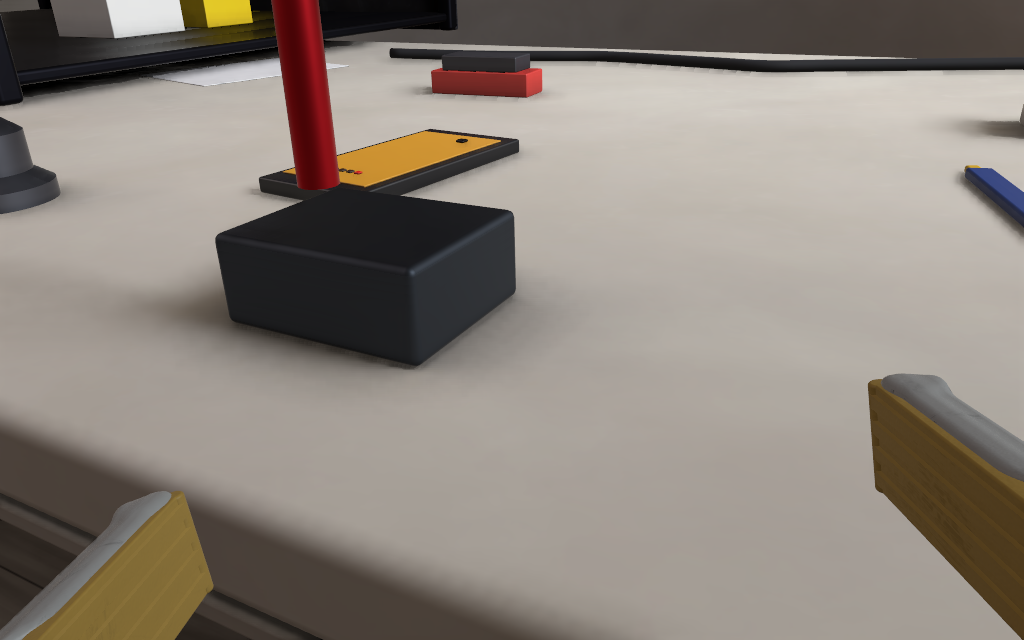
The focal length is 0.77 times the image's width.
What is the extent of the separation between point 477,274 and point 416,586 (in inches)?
6.53

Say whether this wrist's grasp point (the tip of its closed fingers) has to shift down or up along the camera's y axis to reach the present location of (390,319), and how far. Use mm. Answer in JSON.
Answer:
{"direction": "up", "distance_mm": 36}

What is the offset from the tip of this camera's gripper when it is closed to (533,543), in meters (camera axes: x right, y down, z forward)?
(0.004, 0.030, 0.062)

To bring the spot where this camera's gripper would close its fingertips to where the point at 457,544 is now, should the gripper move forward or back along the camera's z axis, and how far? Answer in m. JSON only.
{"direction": "forward", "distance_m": 0.063}

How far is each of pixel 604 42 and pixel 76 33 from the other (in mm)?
1955

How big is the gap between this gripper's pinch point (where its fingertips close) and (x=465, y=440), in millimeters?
114

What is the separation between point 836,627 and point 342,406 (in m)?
0.19

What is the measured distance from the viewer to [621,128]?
2.523 feet

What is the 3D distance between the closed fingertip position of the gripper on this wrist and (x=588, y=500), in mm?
85

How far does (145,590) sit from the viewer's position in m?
0.15

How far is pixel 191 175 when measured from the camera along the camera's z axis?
2.105ft

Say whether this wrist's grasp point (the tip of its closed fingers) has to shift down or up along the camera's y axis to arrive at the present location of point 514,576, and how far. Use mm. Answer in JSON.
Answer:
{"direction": "down", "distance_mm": 36}

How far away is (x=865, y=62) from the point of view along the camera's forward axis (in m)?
1.06

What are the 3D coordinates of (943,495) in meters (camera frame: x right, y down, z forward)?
(0.073, 0.030, 0.133)

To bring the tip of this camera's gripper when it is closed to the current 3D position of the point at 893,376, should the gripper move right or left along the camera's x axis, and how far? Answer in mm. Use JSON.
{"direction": "right", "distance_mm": 73}

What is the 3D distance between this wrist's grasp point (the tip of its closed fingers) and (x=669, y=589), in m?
0.07

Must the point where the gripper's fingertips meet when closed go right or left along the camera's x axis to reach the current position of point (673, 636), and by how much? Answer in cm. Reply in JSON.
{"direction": "right", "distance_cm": 3.8}

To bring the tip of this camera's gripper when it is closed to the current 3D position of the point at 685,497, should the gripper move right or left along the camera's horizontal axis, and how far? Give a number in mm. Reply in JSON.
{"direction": "right", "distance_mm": 52}

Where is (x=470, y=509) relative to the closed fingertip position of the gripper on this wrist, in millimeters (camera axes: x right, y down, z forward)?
(-16, 23, 77)

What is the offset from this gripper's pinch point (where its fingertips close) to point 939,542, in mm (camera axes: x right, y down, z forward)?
(72, 3, -31)
